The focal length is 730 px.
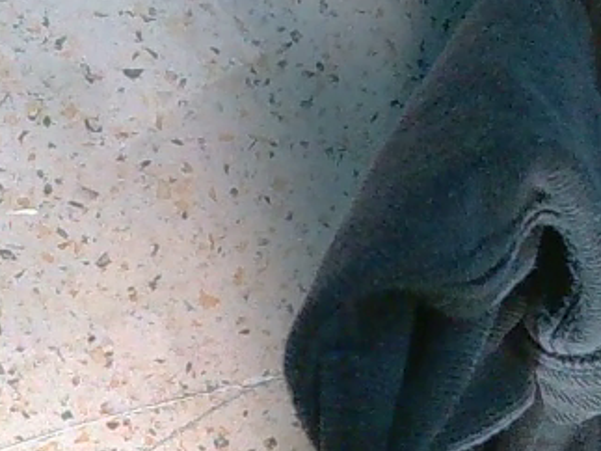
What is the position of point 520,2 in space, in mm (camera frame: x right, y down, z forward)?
(43, -43, 138)

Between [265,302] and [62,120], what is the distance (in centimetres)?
6.8

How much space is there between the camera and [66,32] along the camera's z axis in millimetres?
170

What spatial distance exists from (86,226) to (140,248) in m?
0.014

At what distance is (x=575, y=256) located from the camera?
4.63 inches

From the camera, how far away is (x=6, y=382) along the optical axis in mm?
177

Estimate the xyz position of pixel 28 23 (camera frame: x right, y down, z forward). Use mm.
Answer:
(-60, -45, 167)

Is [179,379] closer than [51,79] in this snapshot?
No

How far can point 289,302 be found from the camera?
0.196m

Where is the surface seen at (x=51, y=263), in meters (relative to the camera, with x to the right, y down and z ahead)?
(-0.059, 0.009, 0.176)

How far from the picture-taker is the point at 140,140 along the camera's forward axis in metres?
0.178

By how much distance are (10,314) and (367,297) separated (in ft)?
0.356

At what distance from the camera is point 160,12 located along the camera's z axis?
0.175m

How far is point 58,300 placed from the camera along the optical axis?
178 mm

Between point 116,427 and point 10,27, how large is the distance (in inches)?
3.90

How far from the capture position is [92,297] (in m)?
0.180

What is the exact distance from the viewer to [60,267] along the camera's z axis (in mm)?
177

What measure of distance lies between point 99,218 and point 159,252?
0.016 m

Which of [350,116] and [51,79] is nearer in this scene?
[51,79]
